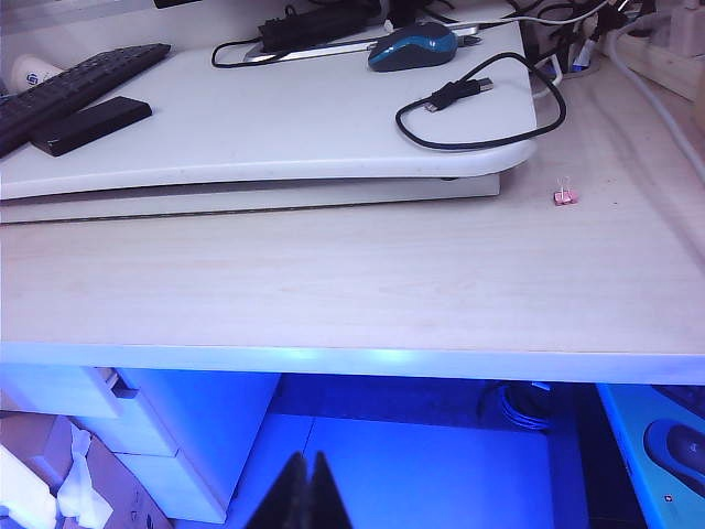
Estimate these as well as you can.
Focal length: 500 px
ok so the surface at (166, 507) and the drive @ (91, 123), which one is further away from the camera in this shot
the surface at (166, 507)
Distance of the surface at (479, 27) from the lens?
approximately 60.4 centimetres
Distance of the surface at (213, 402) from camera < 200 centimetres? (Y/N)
Y
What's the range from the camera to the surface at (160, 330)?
approximately 36.1 centimetres
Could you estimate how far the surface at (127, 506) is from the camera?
approximately 91.5 centimetres
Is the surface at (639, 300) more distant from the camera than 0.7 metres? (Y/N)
N
